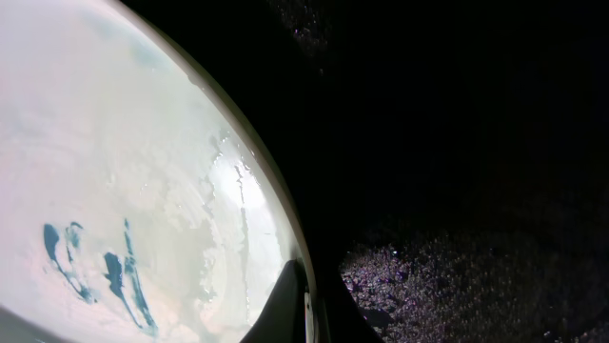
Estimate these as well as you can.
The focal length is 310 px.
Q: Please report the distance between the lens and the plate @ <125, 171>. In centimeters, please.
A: It's about 9.9 cm away.
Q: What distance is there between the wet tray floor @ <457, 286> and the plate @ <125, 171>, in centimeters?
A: Close to 10.9 cm.
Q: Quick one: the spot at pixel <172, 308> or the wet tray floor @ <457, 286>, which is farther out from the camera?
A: The spot at pixel <172, 308> is deeper.
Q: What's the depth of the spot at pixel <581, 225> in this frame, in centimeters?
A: The depth is 7.5 cm.
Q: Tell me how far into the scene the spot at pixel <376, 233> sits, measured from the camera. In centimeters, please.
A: Somewhere near 9.1 cm.
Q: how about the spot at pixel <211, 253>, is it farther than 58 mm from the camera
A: Yes
